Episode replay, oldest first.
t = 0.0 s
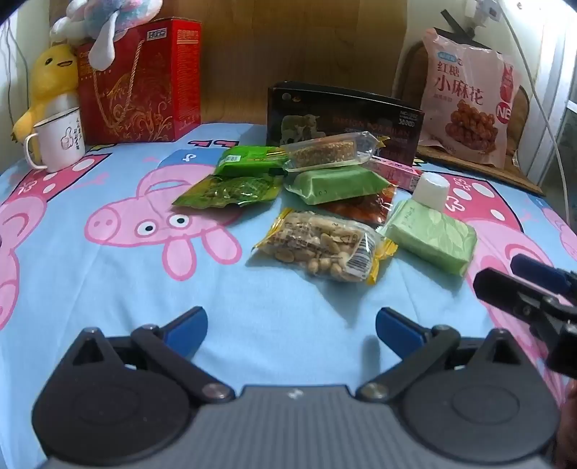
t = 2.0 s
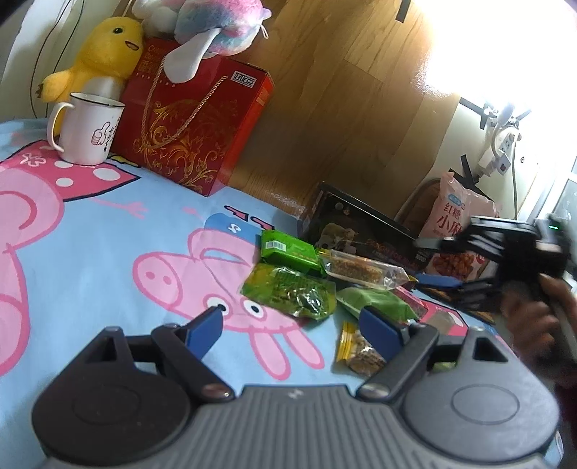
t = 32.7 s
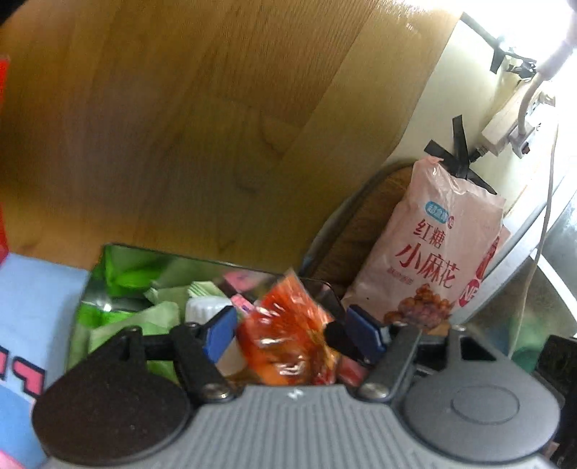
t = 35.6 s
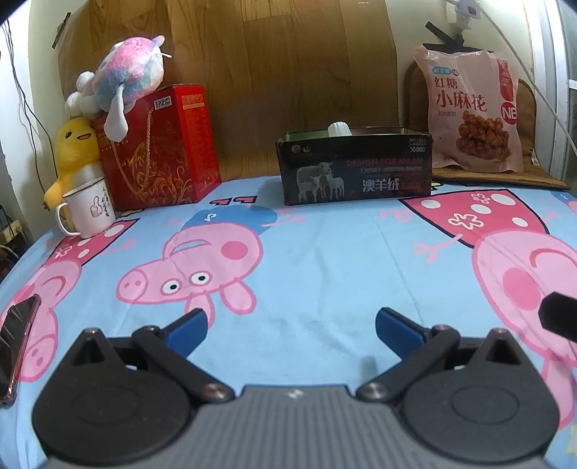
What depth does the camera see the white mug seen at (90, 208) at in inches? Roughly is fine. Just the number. 14
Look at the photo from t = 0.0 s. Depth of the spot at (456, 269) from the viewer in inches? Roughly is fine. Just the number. 7
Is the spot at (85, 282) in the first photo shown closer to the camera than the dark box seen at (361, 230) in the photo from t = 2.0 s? yes
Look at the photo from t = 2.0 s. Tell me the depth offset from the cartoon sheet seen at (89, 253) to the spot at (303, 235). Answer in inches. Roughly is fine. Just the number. 9
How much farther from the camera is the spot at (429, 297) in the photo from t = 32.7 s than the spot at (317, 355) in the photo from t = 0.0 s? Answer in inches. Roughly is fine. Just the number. 6
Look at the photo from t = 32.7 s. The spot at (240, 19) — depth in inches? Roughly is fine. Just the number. 5
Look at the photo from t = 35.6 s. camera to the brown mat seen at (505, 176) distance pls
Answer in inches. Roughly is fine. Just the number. 13
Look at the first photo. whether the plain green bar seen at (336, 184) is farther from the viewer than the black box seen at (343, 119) no
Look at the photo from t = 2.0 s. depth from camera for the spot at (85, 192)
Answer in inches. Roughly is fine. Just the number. 8
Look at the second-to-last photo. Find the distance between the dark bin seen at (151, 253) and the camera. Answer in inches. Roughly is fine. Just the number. 7
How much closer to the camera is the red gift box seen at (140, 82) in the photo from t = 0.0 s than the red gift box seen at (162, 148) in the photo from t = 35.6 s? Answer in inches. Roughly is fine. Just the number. 3
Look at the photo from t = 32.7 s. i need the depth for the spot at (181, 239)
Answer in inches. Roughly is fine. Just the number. 11
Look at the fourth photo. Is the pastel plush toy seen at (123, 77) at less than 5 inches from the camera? no
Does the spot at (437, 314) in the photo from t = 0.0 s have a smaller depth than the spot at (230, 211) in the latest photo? yes
